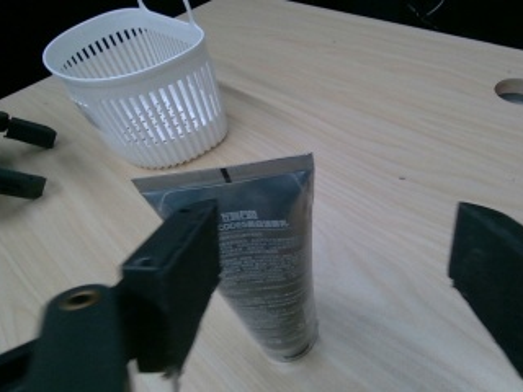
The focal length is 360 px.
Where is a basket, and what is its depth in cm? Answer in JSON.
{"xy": [128, 61], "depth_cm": 39.8}
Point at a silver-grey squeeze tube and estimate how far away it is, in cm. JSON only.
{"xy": [260, 191], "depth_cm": 12.2}
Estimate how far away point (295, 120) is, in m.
0.374
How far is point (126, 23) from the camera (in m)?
0.372
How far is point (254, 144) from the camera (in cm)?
35.6
